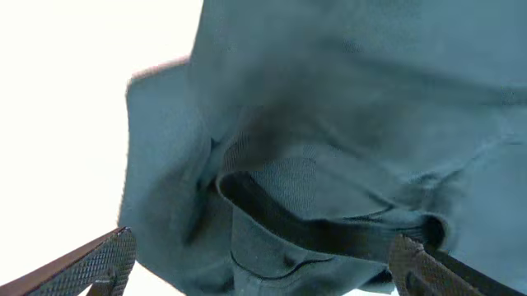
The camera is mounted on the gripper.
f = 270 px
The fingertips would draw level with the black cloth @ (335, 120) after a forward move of 10.0 centimetres.
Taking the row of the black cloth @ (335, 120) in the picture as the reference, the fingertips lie below it.
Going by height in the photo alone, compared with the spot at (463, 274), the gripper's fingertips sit higher.
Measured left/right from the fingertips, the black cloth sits 4.8 centimetres right.
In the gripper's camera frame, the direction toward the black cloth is up.
